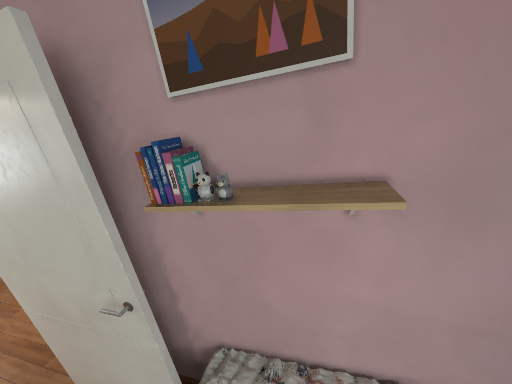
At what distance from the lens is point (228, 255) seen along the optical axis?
92.8cm

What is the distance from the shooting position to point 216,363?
1099 millimetres

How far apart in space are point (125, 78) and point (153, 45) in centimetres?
17.1

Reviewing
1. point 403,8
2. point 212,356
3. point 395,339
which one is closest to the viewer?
point 403,8

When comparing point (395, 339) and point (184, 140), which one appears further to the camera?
point (395, 339)

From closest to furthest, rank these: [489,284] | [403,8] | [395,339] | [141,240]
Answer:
[403,8] → [489,284] → [395,339] → [141,240]

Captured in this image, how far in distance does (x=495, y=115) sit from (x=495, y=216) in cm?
29.0

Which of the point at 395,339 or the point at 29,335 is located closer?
the point at 395,339

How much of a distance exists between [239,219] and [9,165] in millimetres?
867

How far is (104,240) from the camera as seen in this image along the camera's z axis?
0.750 meters

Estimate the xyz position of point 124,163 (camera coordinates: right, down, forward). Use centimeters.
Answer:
(-58.0, -12.6, 90.0)

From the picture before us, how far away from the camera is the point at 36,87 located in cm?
58.1

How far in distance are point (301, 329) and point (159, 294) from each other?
80.4 cm

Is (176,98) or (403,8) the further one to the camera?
(176,98)

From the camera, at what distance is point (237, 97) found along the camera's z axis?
26.37 inches

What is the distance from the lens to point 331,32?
535 millimetres

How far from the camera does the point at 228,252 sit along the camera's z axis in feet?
3.023

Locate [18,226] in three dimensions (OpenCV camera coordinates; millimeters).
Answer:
(-1037, 151, 891)

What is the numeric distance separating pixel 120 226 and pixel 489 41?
4.830 feet

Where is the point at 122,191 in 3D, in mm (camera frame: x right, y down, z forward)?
(-631, -2, 964)

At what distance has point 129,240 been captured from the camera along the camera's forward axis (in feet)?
3.540

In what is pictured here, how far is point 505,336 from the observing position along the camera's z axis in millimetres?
713

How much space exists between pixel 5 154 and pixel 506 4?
1500 mm
